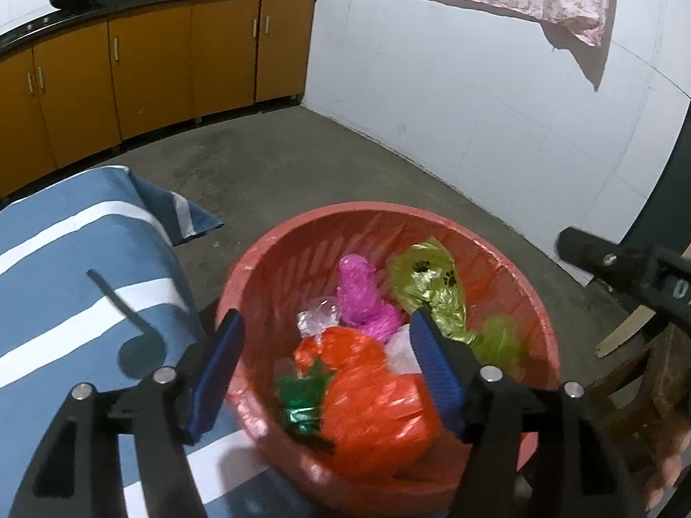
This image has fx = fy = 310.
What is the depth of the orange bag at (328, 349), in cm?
26.4
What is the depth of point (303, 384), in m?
0.197
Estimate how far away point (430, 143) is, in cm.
134.4
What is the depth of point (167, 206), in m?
0.470
